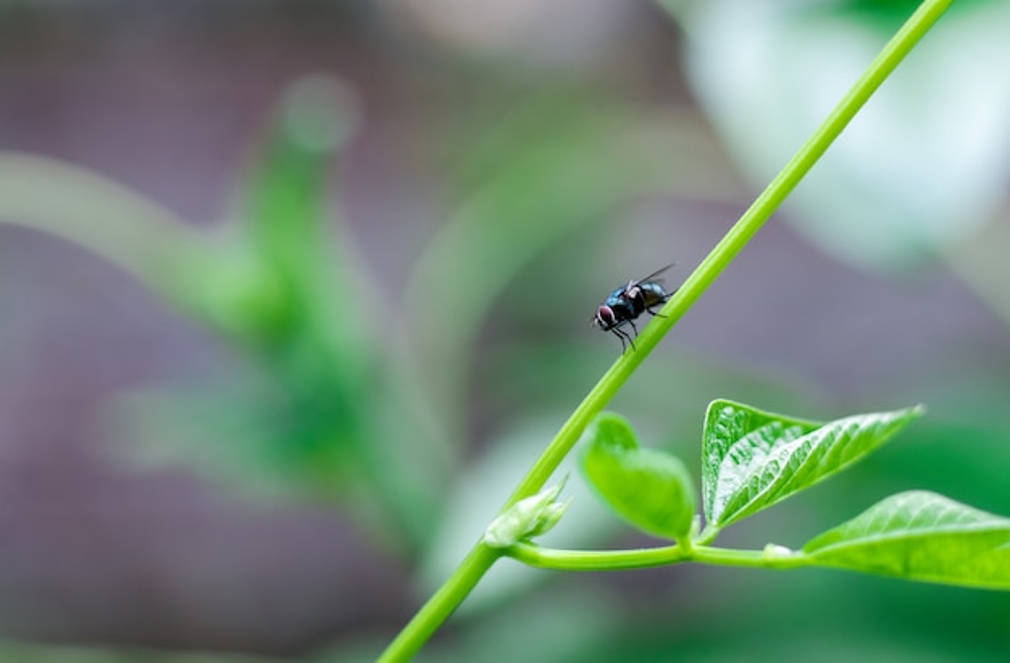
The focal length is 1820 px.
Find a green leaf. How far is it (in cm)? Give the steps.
Position in the image: (780, 454)
Edges: (702, 475), (923, 410)
Size in the image = sqrt((923 - 702)**2 + (475 - 410)**2) = 230 px
Actual size ~ 1.6 cm
Distance from the camera = focal length * actual size / size in the image = 1820 * 1.6 / 230 = 12.7 cm
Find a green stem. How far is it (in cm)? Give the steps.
Position in the image: (649, 557)
Edges: (507, 554), (807, 560)
Size in the image = sqrt((807 - 507)**2 + (560 - 554)**2) = 300 px
Actual size ~ 2.1 cm
Distance from the camera = focal length * actual size / size in the image = 1820 * 2.1 / 300 = 12.7 cm
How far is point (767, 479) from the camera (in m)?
0.128
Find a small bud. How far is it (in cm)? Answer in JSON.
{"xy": [526, 518], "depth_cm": 12.7}
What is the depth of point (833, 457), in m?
0.125
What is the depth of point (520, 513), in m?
0.127
